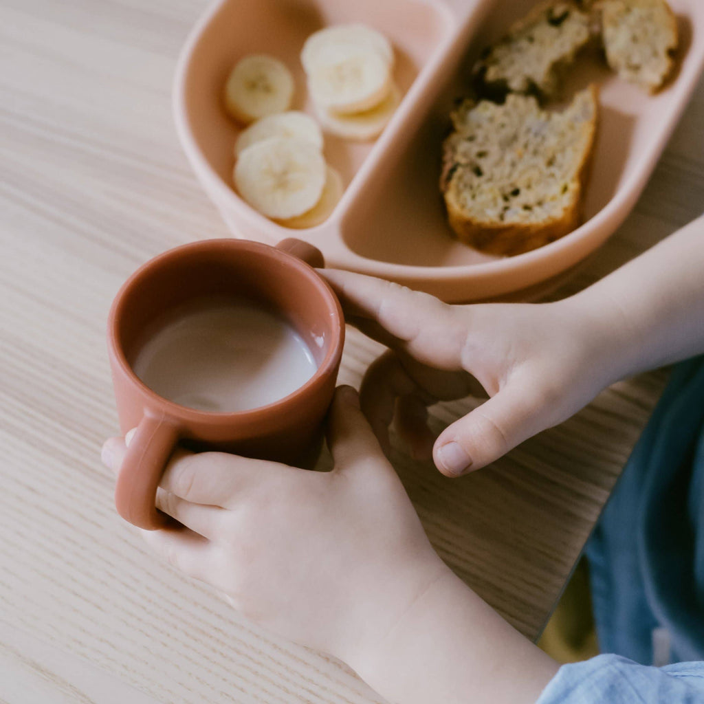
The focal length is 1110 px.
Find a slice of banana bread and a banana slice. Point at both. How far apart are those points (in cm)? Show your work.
Slice of banana bread: at (518, 170), depth ≈ 44.0 cm
Banana slice: at (345, 38), depth ≈ 47.8 cm
Offset in the image plane ≈ 9.4 cm
Depth offset = 47.8 − 44.0 = 3.8 cm
Straight-line distance = √(offset in the image plane² + depth offset²) = √(9.4² + 3.8²) = 10.1 cm
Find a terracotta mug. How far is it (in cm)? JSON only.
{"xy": [205, 427], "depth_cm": 28.8}
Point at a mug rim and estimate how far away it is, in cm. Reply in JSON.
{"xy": [228, 414], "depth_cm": 28.6}
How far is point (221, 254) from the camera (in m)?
0.322
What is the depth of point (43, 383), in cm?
37.4
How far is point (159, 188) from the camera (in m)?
0.436
